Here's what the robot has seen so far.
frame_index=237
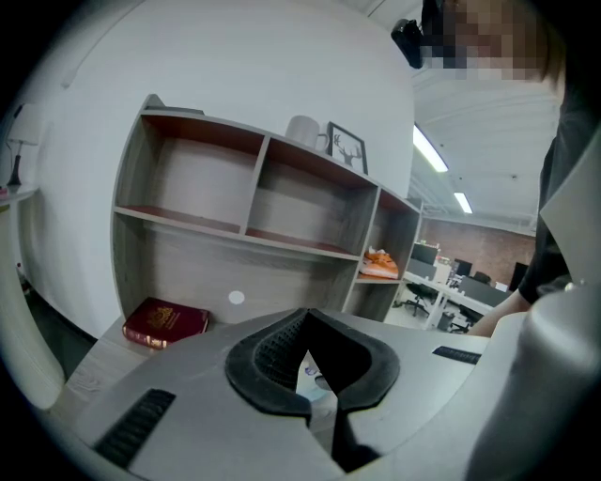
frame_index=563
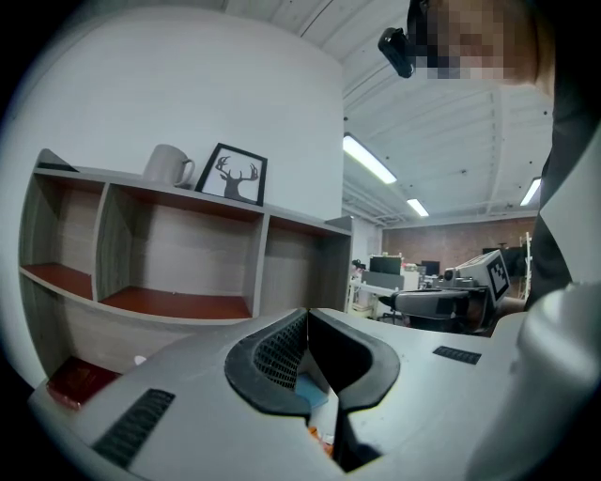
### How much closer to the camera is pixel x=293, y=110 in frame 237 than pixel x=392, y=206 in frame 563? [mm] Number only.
3309

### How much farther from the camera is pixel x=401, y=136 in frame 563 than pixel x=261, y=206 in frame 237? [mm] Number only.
1093

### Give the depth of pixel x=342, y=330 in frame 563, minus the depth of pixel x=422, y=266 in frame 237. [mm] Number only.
-1903

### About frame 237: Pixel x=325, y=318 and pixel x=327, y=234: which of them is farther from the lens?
pixel x=327, y=234

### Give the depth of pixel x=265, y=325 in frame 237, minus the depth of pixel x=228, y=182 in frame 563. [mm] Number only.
-219

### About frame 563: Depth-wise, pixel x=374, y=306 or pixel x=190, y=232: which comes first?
pixel x=190, y=232

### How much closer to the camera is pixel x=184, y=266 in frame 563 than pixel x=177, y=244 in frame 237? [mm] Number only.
42

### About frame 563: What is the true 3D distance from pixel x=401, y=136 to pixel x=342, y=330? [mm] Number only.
2447

